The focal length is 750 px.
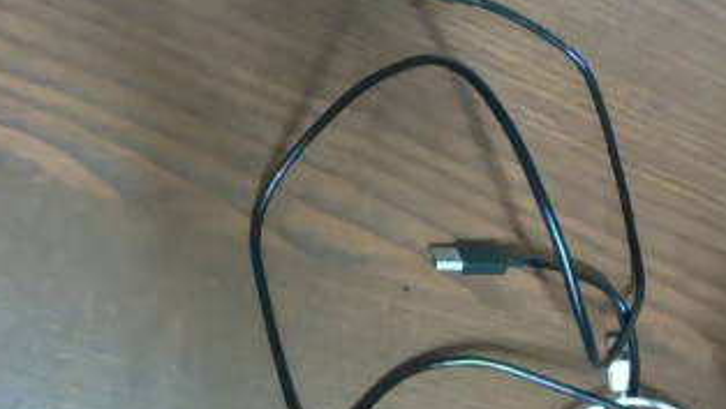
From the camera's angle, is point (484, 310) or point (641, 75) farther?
point (641, 75)

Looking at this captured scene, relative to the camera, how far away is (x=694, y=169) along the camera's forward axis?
392 millimetres

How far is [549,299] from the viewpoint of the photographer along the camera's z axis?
0.35 meters

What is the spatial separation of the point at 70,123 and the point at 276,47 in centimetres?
9.2

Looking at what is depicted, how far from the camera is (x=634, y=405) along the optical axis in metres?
0.35

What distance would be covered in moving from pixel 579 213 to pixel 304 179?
0.14m

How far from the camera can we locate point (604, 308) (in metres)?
0.36

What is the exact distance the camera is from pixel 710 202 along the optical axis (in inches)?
15.42

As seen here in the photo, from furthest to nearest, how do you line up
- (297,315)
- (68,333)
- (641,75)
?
(641,75) > (297,315) > (68,333)

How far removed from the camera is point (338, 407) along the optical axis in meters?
0.32

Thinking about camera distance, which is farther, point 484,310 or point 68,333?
point 484,310

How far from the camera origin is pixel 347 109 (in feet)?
1.12

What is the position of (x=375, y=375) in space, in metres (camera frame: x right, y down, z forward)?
(0.006, 0.074, 0.322)

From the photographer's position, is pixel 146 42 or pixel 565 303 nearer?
pixel 146 42

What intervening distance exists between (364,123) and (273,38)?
2.14 inches

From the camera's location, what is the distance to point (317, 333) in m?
0.32

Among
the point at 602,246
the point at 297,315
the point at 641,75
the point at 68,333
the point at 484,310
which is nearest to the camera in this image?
the point at 68,333

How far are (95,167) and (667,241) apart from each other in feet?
0.90

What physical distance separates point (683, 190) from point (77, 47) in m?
0.30

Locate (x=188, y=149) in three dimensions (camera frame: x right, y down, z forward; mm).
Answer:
(-72, -23, 316)

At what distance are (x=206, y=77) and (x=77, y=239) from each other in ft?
0.28

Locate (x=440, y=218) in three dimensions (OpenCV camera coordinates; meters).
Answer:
(0.036, 0.007, 0.344)

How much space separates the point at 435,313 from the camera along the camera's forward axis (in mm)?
335
